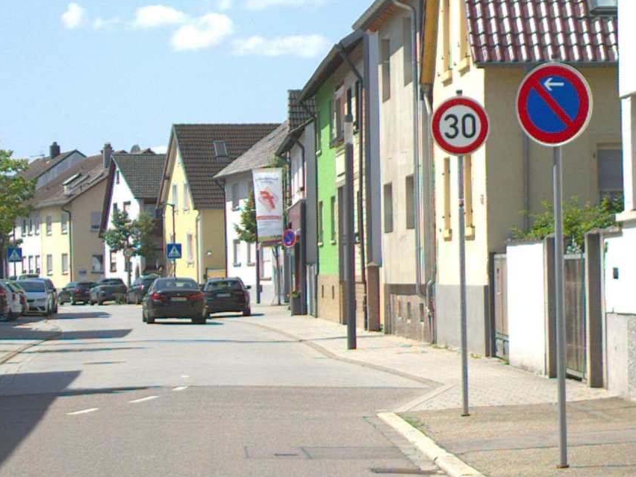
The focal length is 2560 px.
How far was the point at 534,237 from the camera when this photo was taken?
138 ft

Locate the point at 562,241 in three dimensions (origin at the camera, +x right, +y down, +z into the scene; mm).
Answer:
(3237, 40, 33943)

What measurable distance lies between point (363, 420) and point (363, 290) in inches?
1878

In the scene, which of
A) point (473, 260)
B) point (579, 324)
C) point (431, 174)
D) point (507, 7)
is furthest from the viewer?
point (431, 174)

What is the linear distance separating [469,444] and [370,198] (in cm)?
5162

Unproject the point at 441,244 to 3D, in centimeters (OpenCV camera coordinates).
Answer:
(240, 12, 4983)

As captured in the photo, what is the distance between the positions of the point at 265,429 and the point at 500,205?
18774mm

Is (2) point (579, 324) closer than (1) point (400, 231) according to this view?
Yes

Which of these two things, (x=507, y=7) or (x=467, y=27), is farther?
(x=467, y=27)

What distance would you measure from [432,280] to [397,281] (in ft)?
37.1

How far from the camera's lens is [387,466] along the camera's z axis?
20.4 meters

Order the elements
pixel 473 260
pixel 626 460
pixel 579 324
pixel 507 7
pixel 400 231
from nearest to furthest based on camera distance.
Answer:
pixel 626 460, pixel 579 324, pixel 507 7, pixel 473 260, pixel 400 231

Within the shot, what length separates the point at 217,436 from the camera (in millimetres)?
23714

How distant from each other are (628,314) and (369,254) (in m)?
45.4

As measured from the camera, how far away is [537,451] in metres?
20.9

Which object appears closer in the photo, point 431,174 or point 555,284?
point 555,284

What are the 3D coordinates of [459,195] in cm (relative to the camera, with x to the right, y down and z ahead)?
(271, -81, 4909)

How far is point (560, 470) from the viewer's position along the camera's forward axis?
753 inches

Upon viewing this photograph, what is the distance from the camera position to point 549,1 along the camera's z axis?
42.5m

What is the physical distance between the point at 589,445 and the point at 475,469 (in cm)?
195

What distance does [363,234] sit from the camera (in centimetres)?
7377

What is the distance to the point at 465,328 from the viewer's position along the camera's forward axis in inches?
1899

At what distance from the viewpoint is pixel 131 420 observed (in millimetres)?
26035
